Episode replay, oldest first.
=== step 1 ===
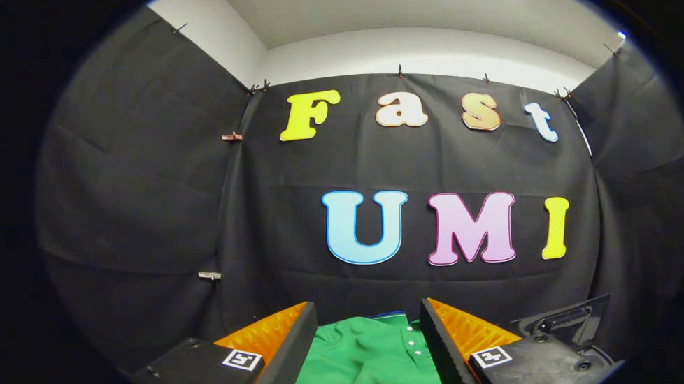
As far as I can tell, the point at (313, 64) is one thousand three hundred seventeen millimetres from the camera.
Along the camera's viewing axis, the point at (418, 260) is seven hundred seventy-three millimetres out.
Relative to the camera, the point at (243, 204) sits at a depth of nine hundred sixty-three millimetres.
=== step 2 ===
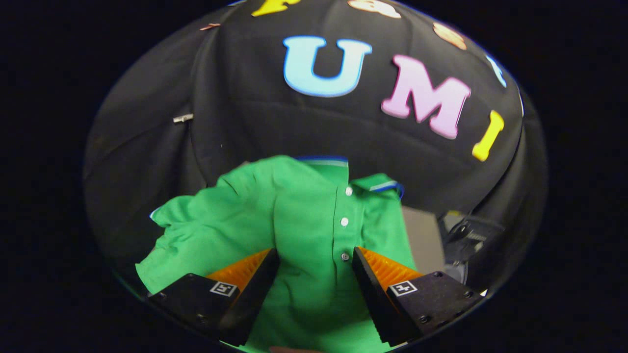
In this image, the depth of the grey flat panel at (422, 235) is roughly two hundred millimetres.
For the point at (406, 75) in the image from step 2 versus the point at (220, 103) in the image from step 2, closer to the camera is the point at (406, 75) in the image from step 2.
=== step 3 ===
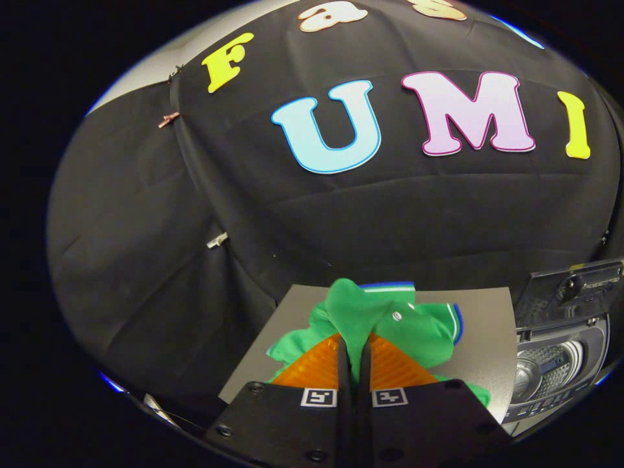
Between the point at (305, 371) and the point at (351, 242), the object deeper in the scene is the point at (351, 242).
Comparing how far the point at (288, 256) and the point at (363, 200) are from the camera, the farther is the point at (288, 256).
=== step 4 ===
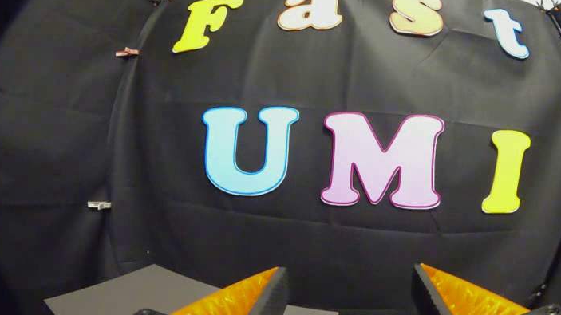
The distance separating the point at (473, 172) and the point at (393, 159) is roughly two hundred seventy millimetres.
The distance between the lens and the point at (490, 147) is six hundred twelve millimetres.
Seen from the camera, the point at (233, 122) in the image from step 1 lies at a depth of one thousand twenty-seven millimetres.
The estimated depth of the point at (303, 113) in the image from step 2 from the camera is five hundred ninety-seven millimetres.
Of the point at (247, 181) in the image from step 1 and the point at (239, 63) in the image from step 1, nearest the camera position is the point at (247, 181) in the image from step 1.
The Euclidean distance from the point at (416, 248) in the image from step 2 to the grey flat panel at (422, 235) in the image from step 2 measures thirty-three millimetres.
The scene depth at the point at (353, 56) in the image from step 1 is one thousand two hundred fifty-two millimetres.
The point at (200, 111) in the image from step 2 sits five hundred fifty-seven millimetres from the camera.
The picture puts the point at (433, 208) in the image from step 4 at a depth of six hundred sixty-seven millimetres.
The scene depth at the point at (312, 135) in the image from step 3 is five hundred eighty-eight millimetres.
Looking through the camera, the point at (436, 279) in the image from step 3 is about seven hundred seventy-four millimetres away.
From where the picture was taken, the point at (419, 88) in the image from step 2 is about four hundred twenty-five millimetres away.
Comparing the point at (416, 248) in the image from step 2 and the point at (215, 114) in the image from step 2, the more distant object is the point at (215, 114) in the image from step 2.
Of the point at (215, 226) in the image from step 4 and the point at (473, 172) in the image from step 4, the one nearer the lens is the point at (473, 172) in the image from step 4.
